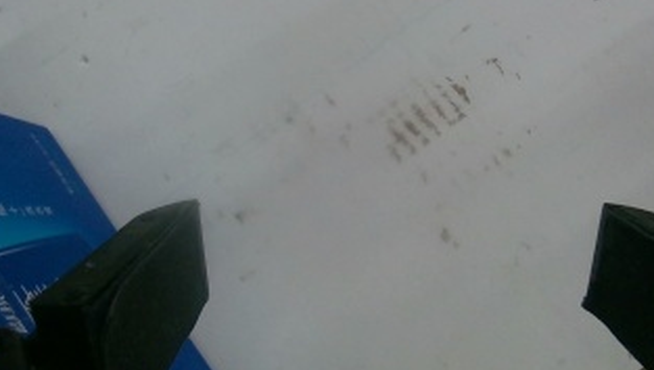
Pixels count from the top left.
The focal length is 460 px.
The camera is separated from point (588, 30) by 32.6 cm.
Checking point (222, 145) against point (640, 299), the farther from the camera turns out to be point (222, 145).
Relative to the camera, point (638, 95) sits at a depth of 32.3 cm.
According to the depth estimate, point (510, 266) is 31.6 cm from the camera.
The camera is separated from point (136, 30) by 32.9 cm.
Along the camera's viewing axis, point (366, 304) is 31.5 cm out.
